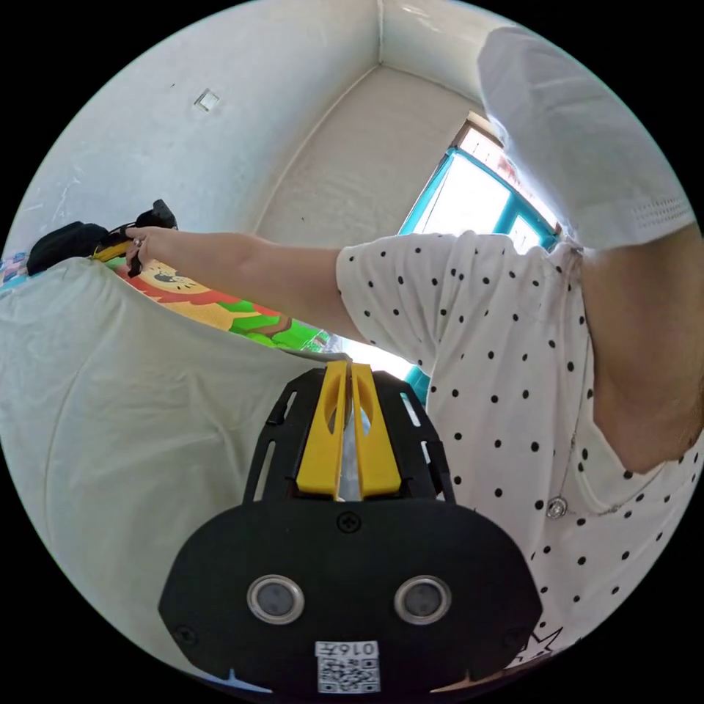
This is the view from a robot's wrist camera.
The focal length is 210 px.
Would you say pixel x=372, y=269 or pixel x=393, y=488 is farther from the camera? Answer: Pixel x=372, y=269
Estimate the real-world distance between pixel x=393, y=488 and pixel x=387, y=295. Measure in centimetres. A rough figure will do. Answer: 18 cm
Please report the distance between the lens and pixel x=306, y=408. Measure in centimetres. A rough figure will do. Answer: 9 cm
Need to know if pixel x=383, y=309 is further from the camera than pixel x=404, y=527. Answer: Yes
I want to know how far pixel x=387, y=295 is from the camera. Measure in centimetres. A rough figure will do. Answer: 20 cm
